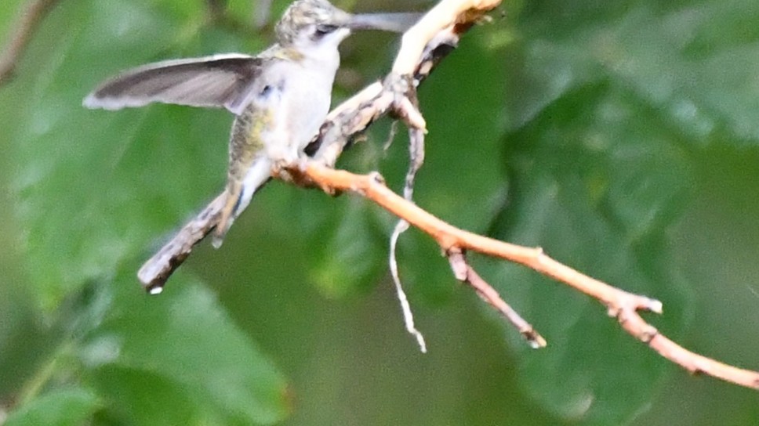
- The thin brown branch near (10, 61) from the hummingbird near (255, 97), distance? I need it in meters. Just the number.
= 0.163
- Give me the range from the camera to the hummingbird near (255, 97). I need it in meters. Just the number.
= 0.381
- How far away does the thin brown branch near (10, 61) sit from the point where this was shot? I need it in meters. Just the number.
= 0.521
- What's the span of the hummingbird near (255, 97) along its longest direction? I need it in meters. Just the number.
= 0.089
